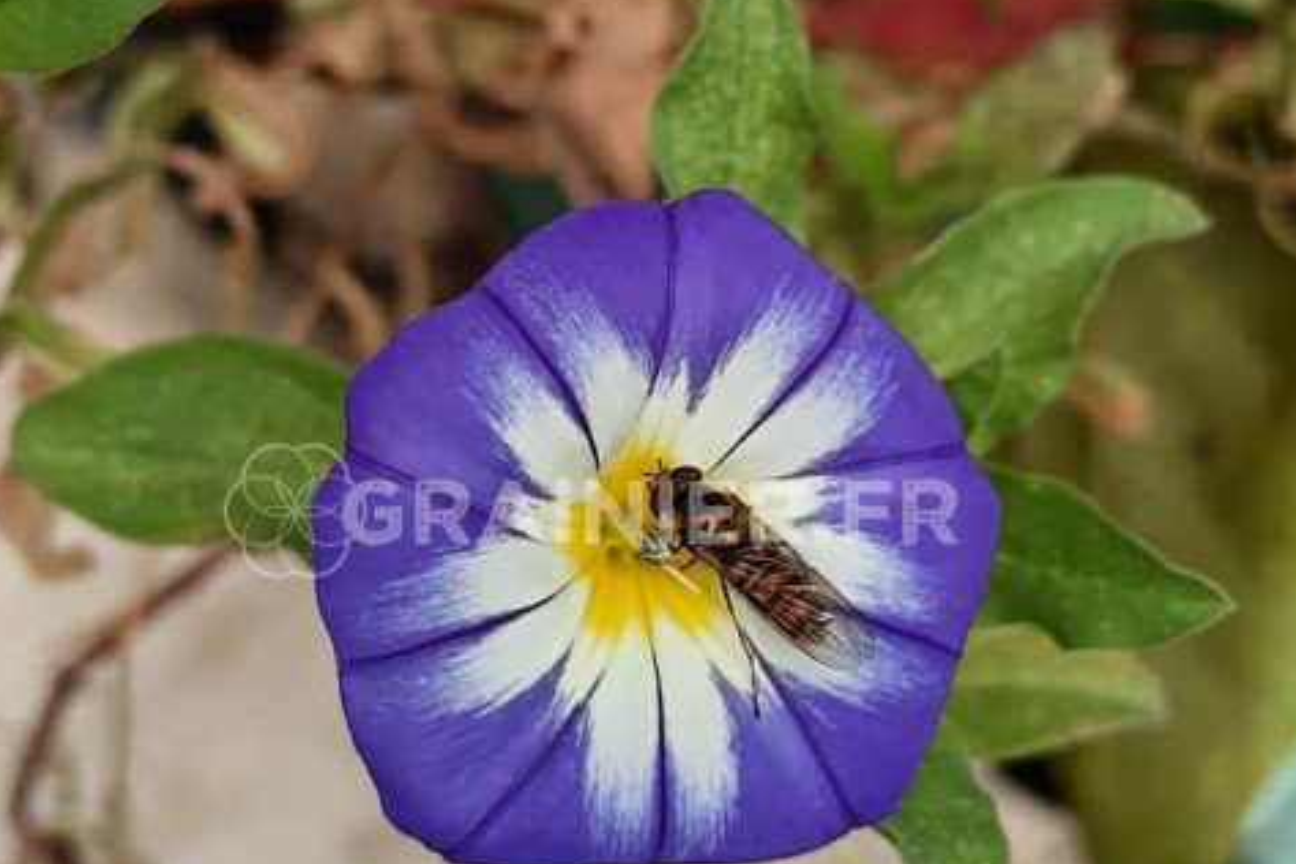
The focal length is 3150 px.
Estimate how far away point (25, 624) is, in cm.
28.2
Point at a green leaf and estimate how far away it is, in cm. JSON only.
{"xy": [1231, 520], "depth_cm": 23.3}
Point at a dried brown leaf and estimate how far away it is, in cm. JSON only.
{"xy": [613, 25], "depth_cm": 20.3}
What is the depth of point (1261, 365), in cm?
23.5
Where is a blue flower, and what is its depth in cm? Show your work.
Pixel: (591, 575)
Endpoints: (438, 848), (832, 280)
Apparent size = sqrt((832 - 438)^2 + (848 - 280)^2) = 691 px
True size ≈ 3.4 cm
Distance = focal length * true size / apparent size = 3150 * 3.4 / 691 = 15.5 cm
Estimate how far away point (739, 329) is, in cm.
15.5
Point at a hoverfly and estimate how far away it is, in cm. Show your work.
Pixel: (750, 570)
Endpoints: (649, 477), (859, 663)
Apparent size = sqrt((859 - 649)^2 + (663 - 477)^2) = 281 px
True size ≈ 1.4 cm
Distance = focal length * true size / apparent size = 3150 * 1.4 / 281 = 15.7 cm
